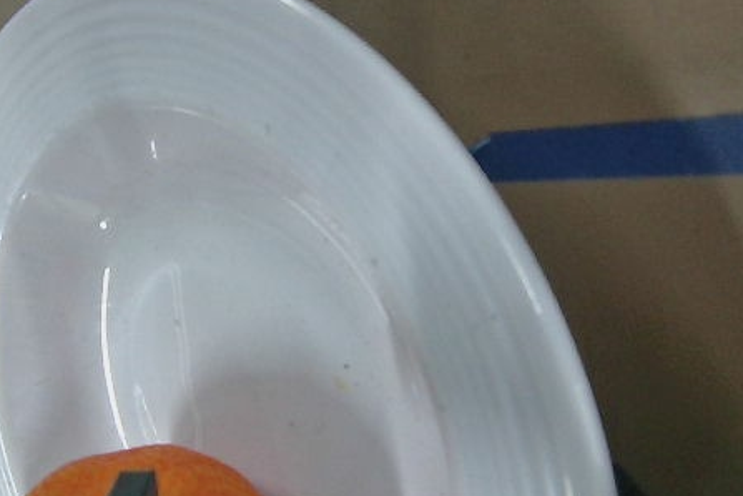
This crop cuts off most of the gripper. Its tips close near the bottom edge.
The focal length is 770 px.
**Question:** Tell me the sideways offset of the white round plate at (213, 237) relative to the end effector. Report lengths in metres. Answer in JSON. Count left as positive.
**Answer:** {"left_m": 0.035}

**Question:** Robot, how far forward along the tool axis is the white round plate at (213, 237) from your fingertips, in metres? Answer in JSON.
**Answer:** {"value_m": 0.039}

